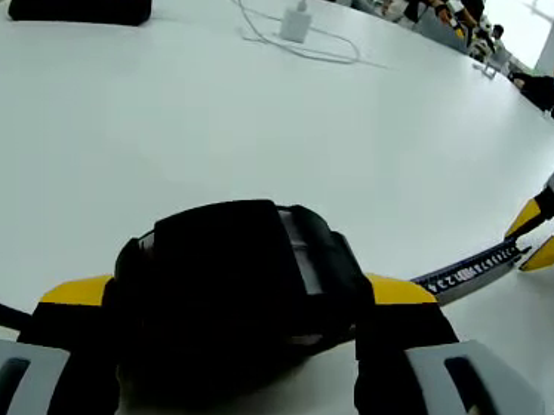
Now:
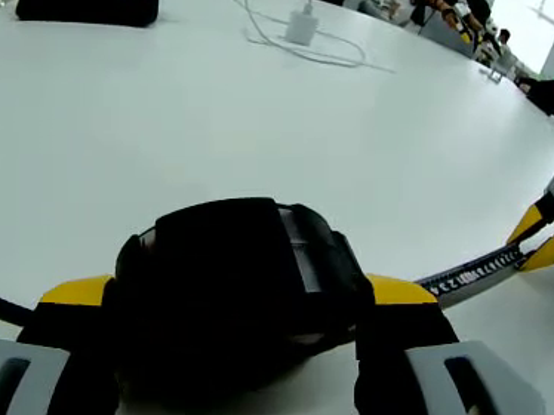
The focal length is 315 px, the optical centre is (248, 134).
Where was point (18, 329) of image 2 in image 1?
[16, 333]
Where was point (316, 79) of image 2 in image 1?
[311, 76]
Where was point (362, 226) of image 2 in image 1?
[358, 223]
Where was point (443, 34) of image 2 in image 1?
[437, 31]
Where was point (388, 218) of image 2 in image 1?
[385, 216]
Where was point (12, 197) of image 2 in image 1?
[8, 201]
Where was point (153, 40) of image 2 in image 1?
[147, 39]
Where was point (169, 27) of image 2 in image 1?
[163, 25]
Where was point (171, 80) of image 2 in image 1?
[165, 79]
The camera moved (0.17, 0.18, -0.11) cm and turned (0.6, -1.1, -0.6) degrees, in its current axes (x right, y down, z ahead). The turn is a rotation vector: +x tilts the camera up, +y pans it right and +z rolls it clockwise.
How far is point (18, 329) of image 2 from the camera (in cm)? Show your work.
In image 1: (16, 333)
Lens distortion: too large to triangulate
Depth ≈ 9.4 cm
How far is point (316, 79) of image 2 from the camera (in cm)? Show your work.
In image 1: (311, 76)
Lens distortion: small
Corrected for the turn = (311, 76) rotated by (-0.6, 1.1, 0.6) degrees = (318, 80)
Parallax in x = 318 − 316 = 2 px, too small to triangulate
Depth ≈ 40.7 cm
